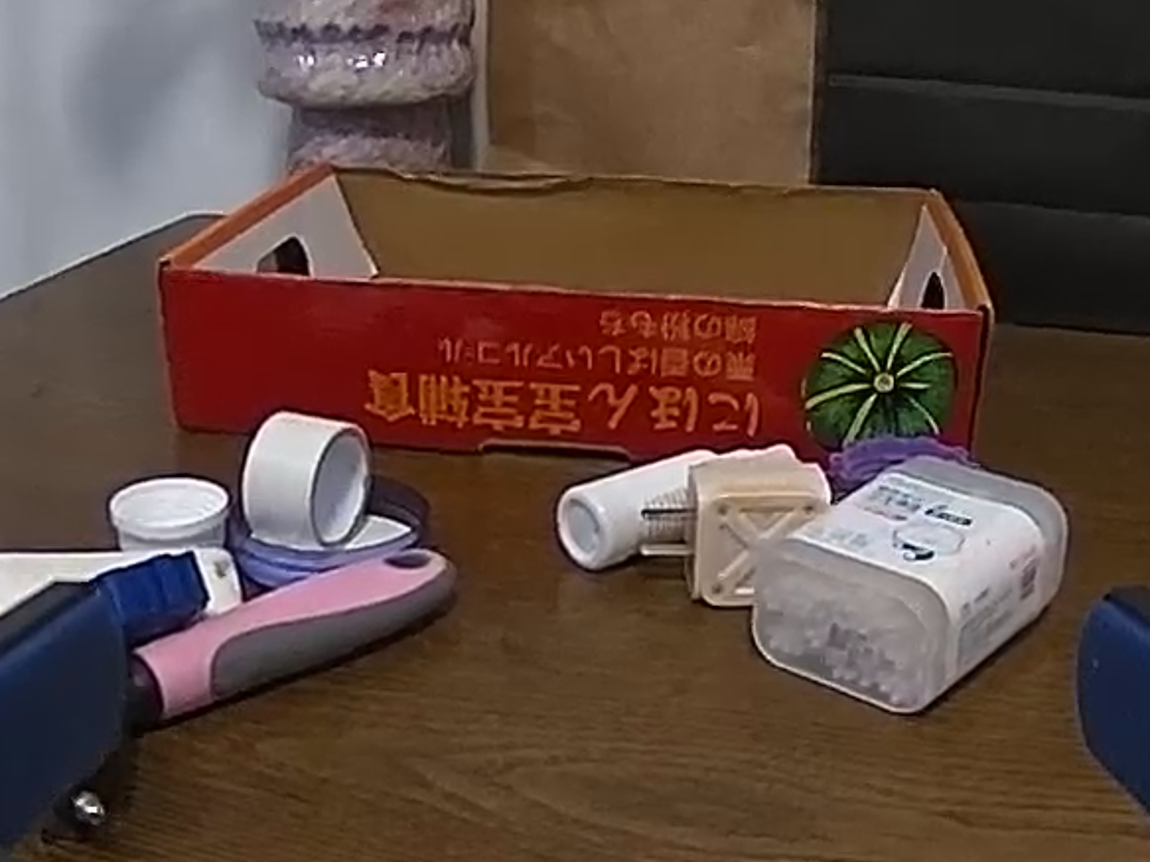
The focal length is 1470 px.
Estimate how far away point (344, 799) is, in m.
0.355
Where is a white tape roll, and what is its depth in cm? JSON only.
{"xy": [302, 480], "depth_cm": 46.8}
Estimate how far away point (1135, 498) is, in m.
0.554
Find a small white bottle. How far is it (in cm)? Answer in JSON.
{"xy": [614, 519], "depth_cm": 48.1}
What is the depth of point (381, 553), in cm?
45.7
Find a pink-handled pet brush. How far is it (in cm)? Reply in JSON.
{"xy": [308, 634], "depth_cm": 41.0}
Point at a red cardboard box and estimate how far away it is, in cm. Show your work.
Position in the image: (575, 377)
Opposite edges: (159, 297), (991, 335)
Span in pixels = √((991 - 159)² + (335 - 297)²) = 833 px
Actual span ≈ 33.2 cm
Depth = focal length × actual span / span in pixels = 1470 × 33.2 / 833 = 58.6 cm
